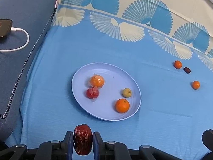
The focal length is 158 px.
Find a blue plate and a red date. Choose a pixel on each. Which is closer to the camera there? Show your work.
Blue plate: pixel (130, 80), depth ≈ 46.9 cm
Red date: pixel (82, 139), depth ≈ 13.1 cm
Depths: 13.1 < 46.9
Closer: red date
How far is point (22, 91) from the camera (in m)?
0.375
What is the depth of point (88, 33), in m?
0.617
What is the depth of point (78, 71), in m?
0.447
